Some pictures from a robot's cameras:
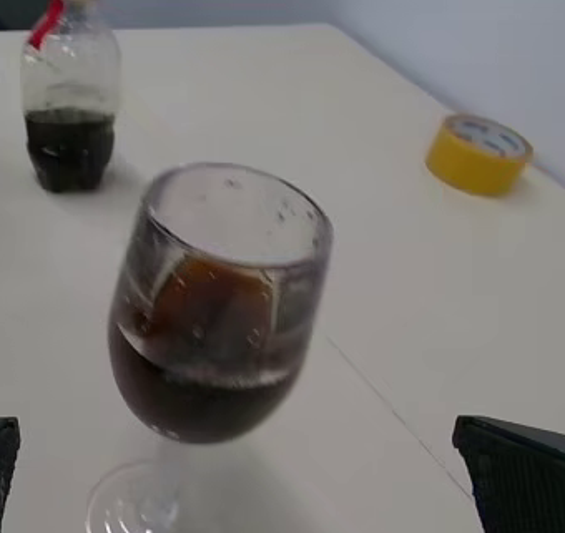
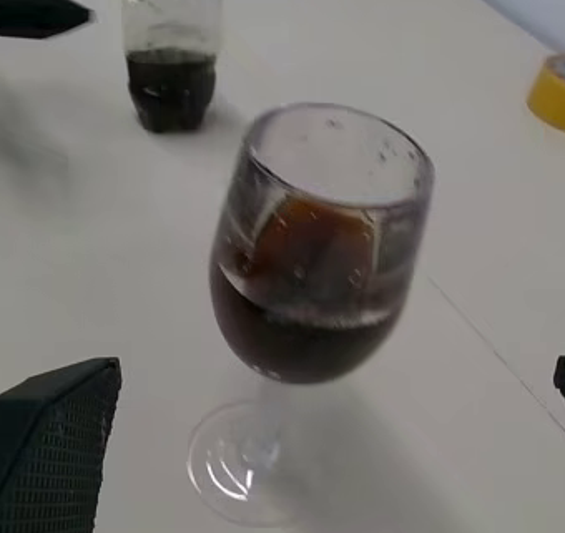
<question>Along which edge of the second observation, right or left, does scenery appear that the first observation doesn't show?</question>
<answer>Left</answer>
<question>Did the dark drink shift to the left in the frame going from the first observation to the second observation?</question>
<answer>No</answer>
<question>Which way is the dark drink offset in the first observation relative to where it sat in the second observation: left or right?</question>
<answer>Left</answer>
